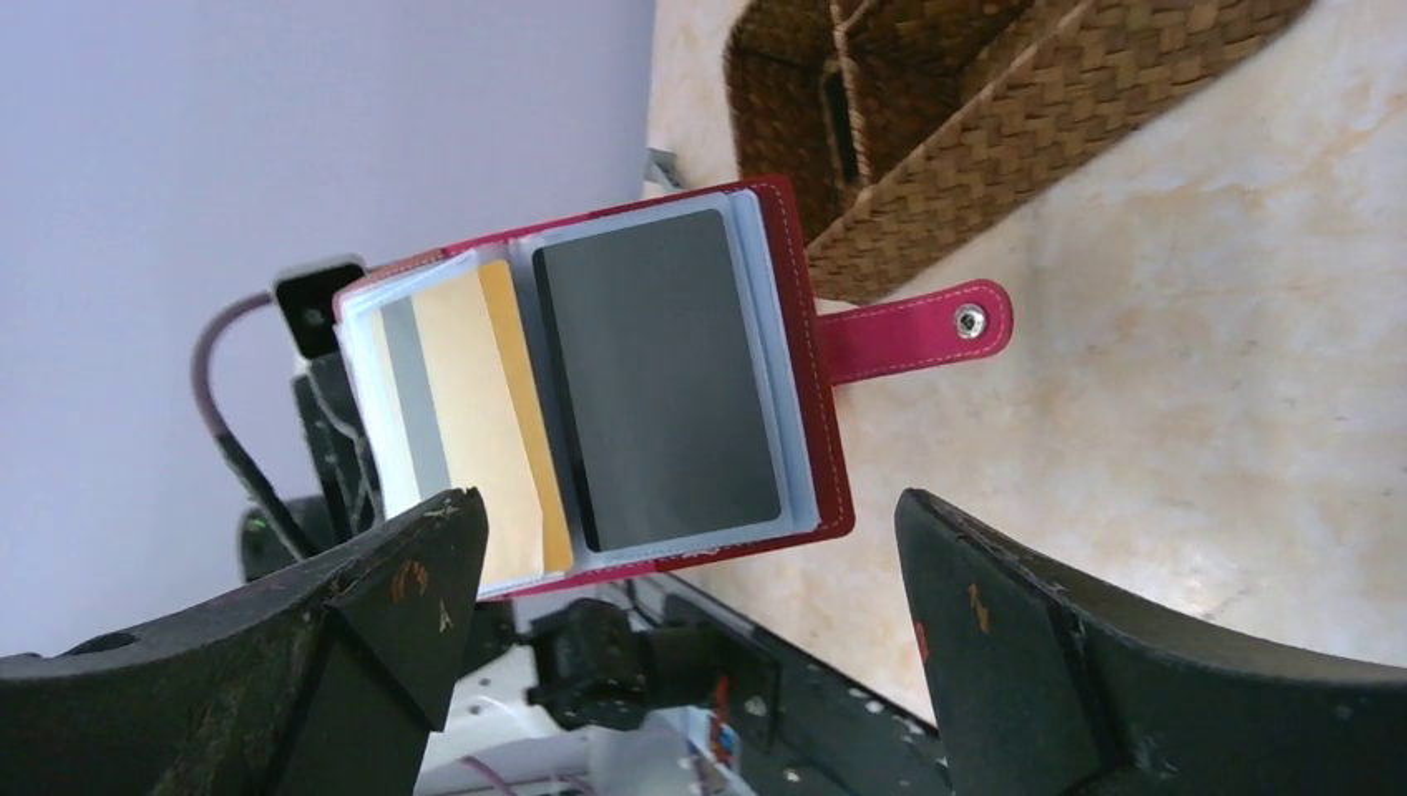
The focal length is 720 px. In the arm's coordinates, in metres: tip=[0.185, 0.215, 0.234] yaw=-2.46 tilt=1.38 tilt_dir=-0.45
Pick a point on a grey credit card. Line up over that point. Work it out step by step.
Grey credit card: pixel (637, 282)
Going straight down, the gripper lands at: (1278, 528)
Gap right in the image ≈ -0.036 m
Gap up in the image ≈ 0.062 m
Image right, in the arm's axes = (cos(yaw), sin(yaw)) = (cos(-2.46), sin(-2.46)) = (-0.777, -0.630)
Image up, in the arm's axes = (-sin(yaw), cos(yaw)) = (0.630, -0.777)
Move = gap right × image right + gap up × image up = -0.036 × (-0.777, -0.630) + 0.062 × (0.630, -0.777) = (0.067, -0.025) m
New position = tip + move = (0.185, 0.215) + (0.067, -0.025) = (0.252, 0.190) m
Length of the move = √(0.067² + (-0.025)²) = 0.072 m
Lined up before moving (within 0.02 m)? 0.072 ≥ 0.02, so no
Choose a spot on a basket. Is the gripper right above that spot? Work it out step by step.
Basket: pixel (925, 106)
Going straight down, the gripper lands at: (1278, 528)
Gap right in the image ≈ -0.108 m
Gap up in the image ≈ 0.222 m
Image right, in the arm's axes = (cos(yaw), sin(yaw)) = (cos(-2.46), sin(-2.46)) = (-0.777, -0.630)
Image up, in the arm's axes = (-sin(yaw), cos(yaw)) = (0.630, -0.777)
Move = gap right × image right + gap up × image up = -0.108 × (-0.777, -0.630) + 0.222 × (0.630, -0.777) = (0.224, -0.104) m
New position = tip + move = (0.185, 0.215) + (0.224, -0.104) = (0.409, 0.111) m
Length of the move = √(0.224² + (-0.104)²) = 0.247 m
Lined up (within 0.02 m)? 0.247 ≥ 0.02, so no
